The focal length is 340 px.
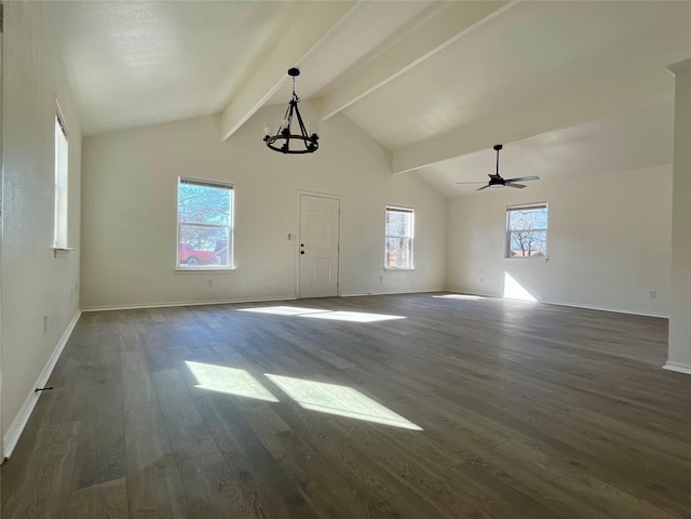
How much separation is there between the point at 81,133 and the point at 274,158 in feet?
9.48

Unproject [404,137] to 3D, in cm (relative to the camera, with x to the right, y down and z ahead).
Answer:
(126, -260, 735)

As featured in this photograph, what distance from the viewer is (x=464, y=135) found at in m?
6.29

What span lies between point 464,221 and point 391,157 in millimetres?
2509

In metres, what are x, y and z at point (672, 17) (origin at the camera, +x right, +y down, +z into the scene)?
(3.40, -2.51, 3.57)

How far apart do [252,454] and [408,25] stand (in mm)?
4867

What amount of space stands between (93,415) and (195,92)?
402 centimetres

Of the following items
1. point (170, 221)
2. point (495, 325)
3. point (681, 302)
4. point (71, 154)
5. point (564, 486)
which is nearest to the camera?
point (564, 486)

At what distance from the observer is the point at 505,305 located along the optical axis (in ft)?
21.5

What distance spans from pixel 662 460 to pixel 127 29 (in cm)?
427

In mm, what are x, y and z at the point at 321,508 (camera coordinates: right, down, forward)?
(-86, 880, 1213)

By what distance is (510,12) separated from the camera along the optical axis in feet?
13.0

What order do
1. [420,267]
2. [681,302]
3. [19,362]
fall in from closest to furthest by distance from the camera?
[19,362] → [681,302] → [420,267]

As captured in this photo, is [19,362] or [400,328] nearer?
[19,362]

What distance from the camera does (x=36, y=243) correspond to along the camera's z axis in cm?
212

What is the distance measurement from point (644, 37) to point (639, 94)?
2.25 ft

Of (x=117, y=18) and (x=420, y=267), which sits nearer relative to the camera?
(x=117, y=18)

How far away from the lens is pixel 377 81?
495 centimetres

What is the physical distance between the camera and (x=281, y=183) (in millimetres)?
6523

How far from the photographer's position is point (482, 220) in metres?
8.33

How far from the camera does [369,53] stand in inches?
194

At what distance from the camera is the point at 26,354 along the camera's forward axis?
189 cm

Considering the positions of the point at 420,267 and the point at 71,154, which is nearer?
the point at 71,154
